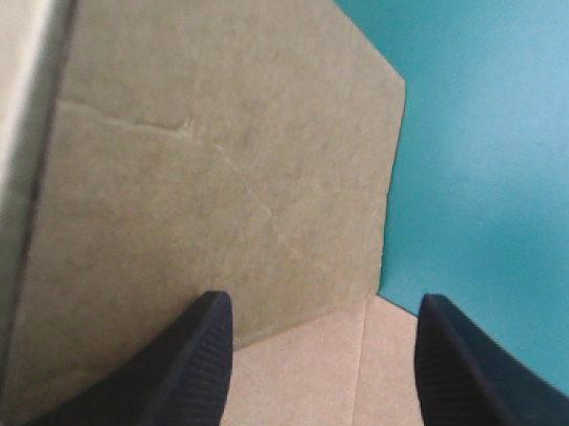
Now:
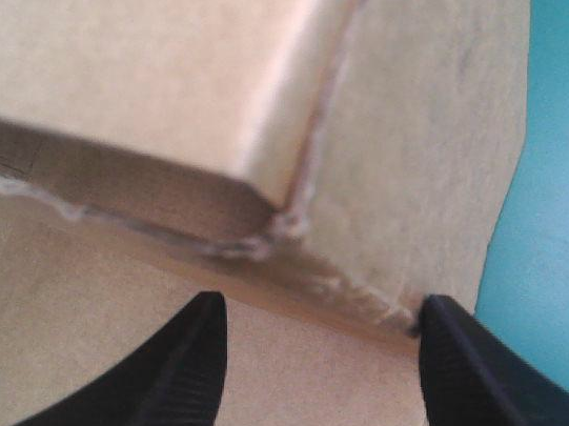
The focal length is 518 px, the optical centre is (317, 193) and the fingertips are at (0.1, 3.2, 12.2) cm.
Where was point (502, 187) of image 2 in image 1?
[386, 146]
